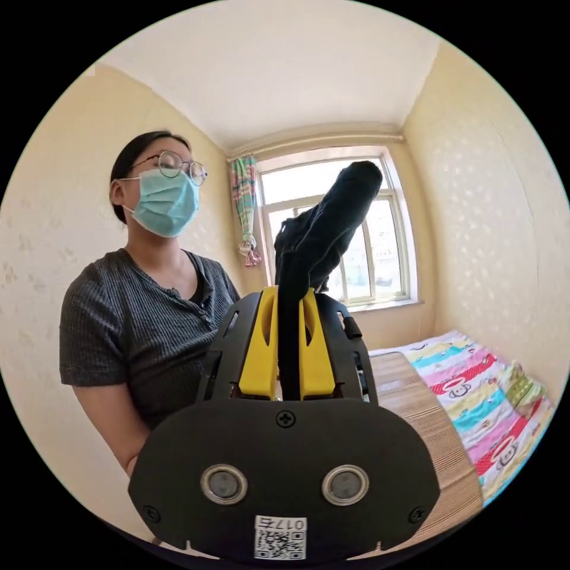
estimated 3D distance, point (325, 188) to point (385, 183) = 0.77 m
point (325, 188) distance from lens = 1.79 m
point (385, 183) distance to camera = 1.55 m
